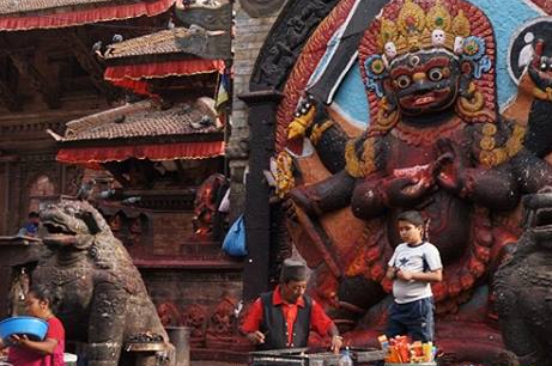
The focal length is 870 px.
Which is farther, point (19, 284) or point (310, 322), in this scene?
point (19, 284)

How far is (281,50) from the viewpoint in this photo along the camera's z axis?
11295mm

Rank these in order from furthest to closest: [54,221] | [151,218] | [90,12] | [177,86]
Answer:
[90,12], [177,86], [151,218], [54,221]

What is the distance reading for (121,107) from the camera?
1692 centimetres

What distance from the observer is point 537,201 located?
22.3ft

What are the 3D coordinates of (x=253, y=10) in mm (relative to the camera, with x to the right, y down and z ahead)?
(-295, -2300, 11591)

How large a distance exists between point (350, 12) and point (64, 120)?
1186cm

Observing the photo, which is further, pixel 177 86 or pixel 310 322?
pixel 177 86

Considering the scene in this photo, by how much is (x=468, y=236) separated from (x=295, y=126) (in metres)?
2.72

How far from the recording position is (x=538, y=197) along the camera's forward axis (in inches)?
267

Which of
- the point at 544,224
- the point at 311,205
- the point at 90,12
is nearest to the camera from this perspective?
the point at 544,224

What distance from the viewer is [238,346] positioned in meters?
11.3

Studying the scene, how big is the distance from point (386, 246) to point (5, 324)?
432 centimetres

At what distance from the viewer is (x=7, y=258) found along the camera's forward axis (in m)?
9.50

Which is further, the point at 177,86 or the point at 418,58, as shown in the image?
the point at 177,86

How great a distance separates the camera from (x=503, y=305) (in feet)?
22.5

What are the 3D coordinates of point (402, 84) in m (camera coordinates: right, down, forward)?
(1.46, -1.13, 9.86)

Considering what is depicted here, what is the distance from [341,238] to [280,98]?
2077 millimetres

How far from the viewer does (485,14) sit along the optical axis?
32.3 feet

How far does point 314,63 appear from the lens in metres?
11.0

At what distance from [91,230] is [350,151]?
10.4ft

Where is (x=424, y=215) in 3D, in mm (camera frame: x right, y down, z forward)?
(1646, 366, 9530)

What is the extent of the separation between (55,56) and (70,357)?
1419 centimetres
